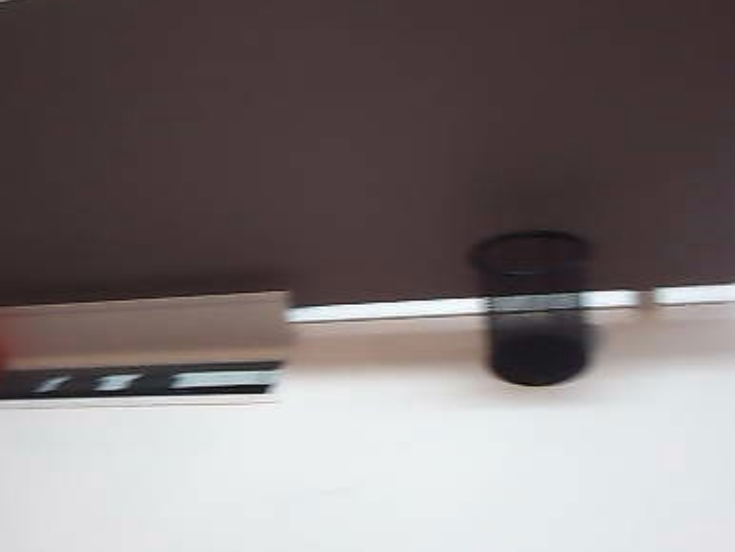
Of the spot at column 454, row 44 and the spot at column 713, row 425, which sits deeper in the scene?
=> spot at column 454, row 44
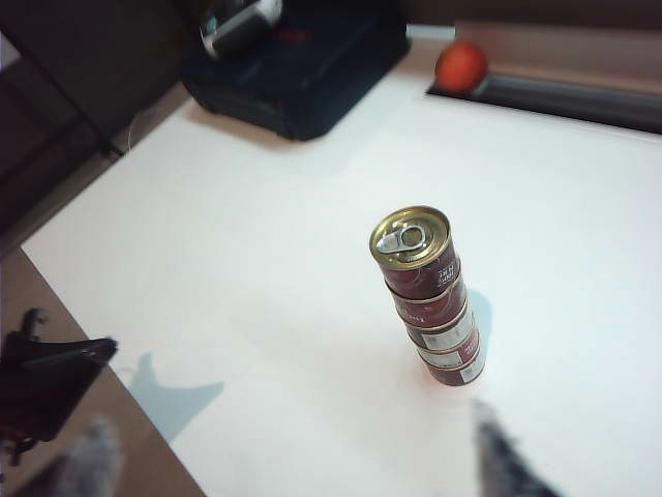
Of the spot at column 42, row 85 and the spot at column 173, row 241, which sits deeper in the scene?
=> spot at column 42, row 85
